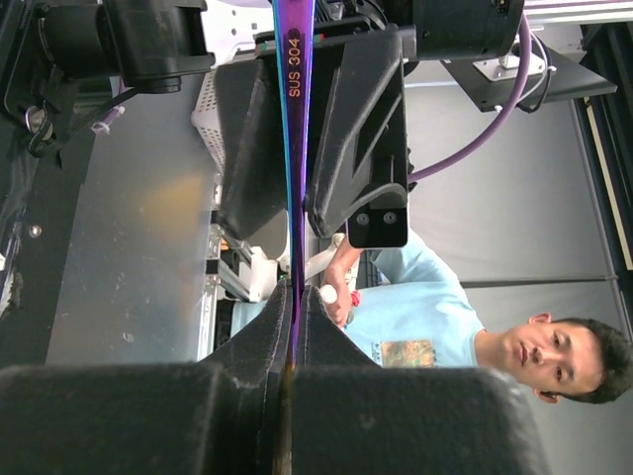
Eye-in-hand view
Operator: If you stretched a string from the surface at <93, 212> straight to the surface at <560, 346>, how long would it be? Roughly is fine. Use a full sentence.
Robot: In the real scene, the surface at <93, 212> and the surface at <560, 346> are separated by 83 centimetres, point to point.
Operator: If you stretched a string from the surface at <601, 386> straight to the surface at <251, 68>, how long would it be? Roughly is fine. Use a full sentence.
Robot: In the real scene, the surface at <601, 386> and the surface at <251, 68> are separated by 89 centimetres, point to point.
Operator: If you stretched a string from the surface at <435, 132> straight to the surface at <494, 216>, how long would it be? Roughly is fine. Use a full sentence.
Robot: In the real scene, the surface at <435, 132> and the surface at <494, 216> are separated by 68 centimetres, point to point.
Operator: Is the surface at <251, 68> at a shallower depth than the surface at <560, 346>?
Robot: yes
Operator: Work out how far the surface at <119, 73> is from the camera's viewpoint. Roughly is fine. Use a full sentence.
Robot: The camera is separated from the surface at <119, 73> by 38 centimetres.
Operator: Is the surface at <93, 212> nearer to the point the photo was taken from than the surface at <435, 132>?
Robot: yes
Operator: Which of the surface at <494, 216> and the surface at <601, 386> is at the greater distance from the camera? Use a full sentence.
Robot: Comparing how far the surface at <494, 216> and the surface at <601, 386> are from the camera, the farther is the surface at <494, 216>.
